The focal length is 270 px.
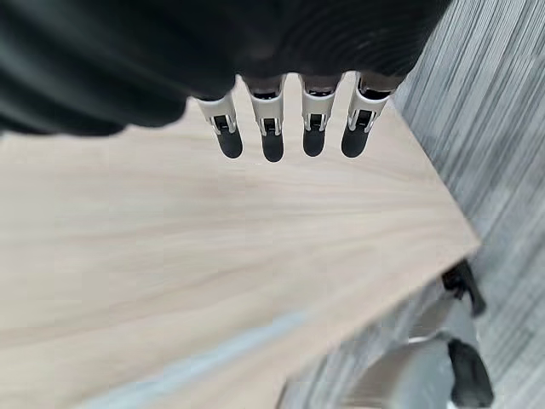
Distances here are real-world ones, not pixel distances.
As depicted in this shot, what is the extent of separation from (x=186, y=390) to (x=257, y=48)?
23.2cm

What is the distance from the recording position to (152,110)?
0.208 ft

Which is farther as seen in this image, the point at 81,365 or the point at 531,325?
the point at 531,325

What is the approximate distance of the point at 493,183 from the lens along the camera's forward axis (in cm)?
62.3

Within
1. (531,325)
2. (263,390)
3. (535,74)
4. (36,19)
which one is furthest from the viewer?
(531,325)

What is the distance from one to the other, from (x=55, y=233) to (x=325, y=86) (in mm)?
221

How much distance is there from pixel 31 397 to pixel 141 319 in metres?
0.08

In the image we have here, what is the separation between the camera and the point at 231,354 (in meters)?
0.23

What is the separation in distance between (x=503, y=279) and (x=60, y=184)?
0.83 meters

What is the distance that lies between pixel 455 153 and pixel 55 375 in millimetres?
840

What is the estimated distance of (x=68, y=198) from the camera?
0.22m

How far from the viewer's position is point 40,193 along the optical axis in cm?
21.5

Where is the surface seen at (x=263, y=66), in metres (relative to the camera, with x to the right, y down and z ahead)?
(0.001, -0.039, 0.070)

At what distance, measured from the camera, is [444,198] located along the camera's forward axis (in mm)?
574

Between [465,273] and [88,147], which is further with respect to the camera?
[465,273]

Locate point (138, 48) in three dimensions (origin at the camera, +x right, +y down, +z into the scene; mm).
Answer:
(-22, -31, 49)

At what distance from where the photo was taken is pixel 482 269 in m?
0.64

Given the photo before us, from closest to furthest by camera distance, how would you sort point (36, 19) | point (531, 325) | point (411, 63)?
point (36, 19) → point (411, 63) → point (531, 325)

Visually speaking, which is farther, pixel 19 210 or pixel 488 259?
pixel 488 259

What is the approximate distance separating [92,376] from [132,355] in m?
0.03

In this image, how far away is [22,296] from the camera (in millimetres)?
185

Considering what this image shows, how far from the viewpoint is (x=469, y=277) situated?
0.61 meters

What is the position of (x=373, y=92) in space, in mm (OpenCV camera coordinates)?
(47, -52, 112)
